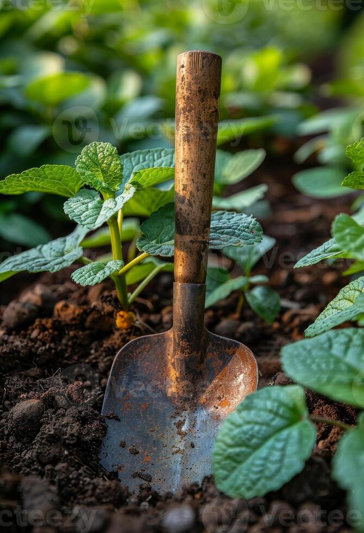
Estimate the wooden handle's real width, not how big it looks in the image. Reply in plain English.

About 2.3 cm.

Estimate the physical length of the garden trowel from the picture. Reply in plain English.

About 27.7 cm, I think.

